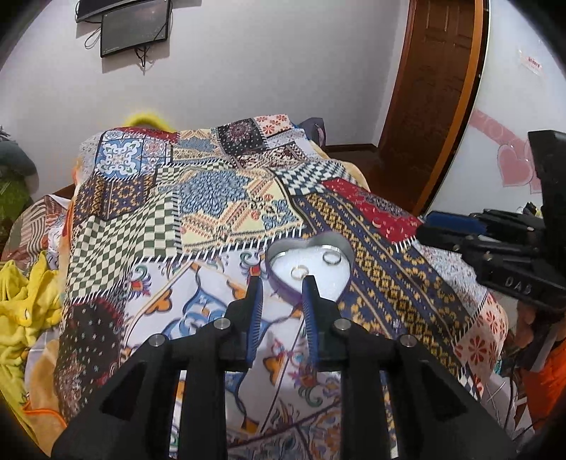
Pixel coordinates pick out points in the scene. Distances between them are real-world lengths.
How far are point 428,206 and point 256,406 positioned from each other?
1.36 metres

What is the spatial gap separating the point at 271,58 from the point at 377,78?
106.5 centimetres

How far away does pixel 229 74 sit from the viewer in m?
1.07

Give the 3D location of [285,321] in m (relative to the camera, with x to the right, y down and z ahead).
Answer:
(0.002, 0.097, 0.211)

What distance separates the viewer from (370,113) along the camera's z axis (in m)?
1.79

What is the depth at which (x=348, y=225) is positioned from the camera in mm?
312

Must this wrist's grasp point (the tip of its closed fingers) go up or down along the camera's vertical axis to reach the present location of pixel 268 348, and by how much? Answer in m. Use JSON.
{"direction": "down", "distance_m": 0.079}

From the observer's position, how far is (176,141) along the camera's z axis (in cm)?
59.5

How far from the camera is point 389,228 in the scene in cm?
30.9

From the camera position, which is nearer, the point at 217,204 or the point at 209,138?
the point at 217,204

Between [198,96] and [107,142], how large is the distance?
887 mm

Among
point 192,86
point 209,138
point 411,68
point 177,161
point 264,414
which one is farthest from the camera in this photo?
point 411,68

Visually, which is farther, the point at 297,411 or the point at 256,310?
the point at 297,411

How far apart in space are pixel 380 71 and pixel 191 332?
2229mm

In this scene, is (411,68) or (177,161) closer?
(177,161)

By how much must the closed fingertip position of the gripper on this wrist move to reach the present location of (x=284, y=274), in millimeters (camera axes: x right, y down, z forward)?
(2, 15, 101)

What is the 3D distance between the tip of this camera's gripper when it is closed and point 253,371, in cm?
9.7

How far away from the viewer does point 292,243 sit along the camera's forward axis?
0.26 metres

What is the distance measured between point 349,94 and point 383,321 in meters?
1.88

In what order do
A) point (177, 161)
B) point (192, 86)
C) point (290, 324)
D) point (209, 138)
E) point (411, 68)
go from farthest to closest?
point (411, 68)
point (192, 86)
point (209, 138)
point (177, 161)
point (290, 324)

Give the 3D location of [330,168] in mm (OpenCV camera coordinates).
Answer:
(113, -141, 498)

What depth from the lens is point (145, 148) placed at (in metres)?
0.46

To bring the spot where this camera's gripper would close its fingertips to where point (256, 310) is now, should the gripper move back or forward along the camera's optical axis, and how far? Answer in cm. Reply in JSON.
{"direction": "back", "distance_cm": 3.8}

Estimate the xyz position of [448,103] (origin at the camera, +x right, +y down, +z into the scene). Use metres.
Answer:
(1.298, -0.982, 1.132)

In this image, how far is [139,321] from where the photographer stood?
0.514ft

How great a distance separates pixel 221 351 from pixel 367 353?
1.98 inches

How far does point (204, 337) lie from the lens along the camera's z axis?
0.226 feet
